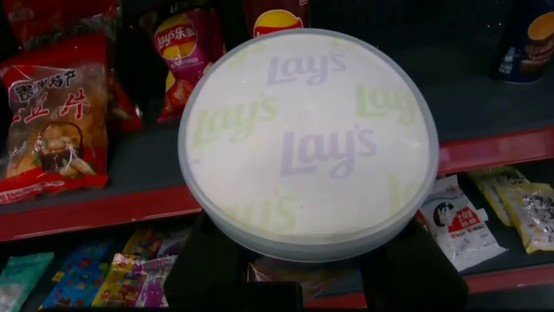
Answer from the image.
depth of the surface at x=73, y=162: 39 centimetres
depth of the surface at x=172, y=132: 47 centimetres
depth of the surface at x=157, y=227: 83 centimetres
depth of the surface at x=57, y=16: 49 centimetres
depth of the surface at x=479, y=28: 55 centimetres
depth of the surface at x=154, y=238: 81 centimetres
